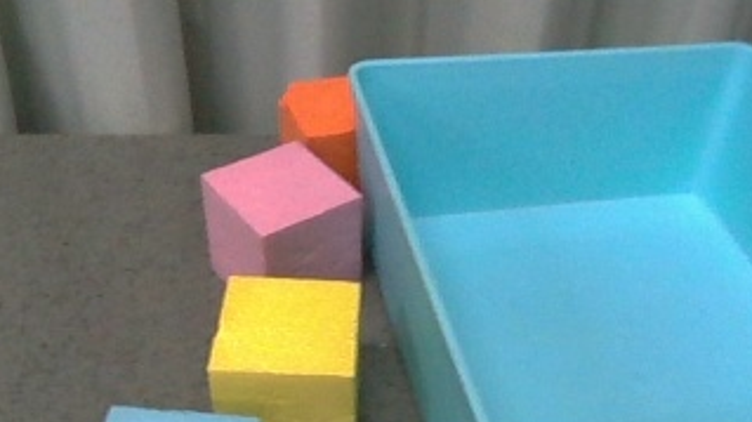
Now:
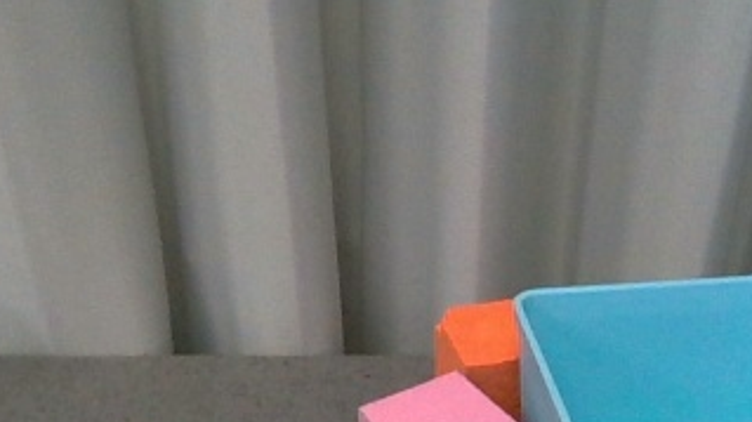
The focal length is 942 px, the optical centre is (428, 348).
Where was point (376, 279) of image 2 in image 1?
[222, 59]
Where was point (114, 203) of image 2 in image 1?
out of view
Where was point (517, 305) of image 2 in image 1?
[352, 77]
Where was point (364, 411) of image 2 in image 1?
[206, 178]
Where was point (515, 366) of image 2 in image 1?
[352, 137]
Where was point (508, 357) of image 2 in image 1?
[346, 128]
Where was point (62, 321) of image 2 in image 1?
out of view
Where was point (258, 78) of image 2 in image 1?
out of view
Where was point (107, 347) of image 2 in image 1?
out of view
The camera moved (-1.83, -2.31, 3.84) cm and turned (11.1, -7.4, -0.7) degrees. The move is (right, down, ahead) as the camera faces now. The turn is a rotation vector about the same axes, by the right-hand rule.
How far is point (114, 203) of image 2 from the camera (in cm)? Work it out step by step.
Same point in image 1: out of view, so can't triangulate
Depth ≈ 55.7 cm
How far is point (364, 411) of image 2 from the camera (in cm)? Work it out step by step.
Same point in image 1: (206, 178)
Lens distortion: small
Corrected for the turn = (206, 178) rotated by (-11.1, 7.4, 0.7) degrees = (335, 362)
Parallax in y = 362 - 411 = -49 px
Pixels from centre = 362 - 348 = 14 px
Depth = (focal length · move down - pixels from centre · move ahead) / parallax = (942 · (-2.31) - 14 · 3.84) / (-49) = (-2176.02 - 53.76) / (-49) = -2229.78 / (-49) = 45.5 cm
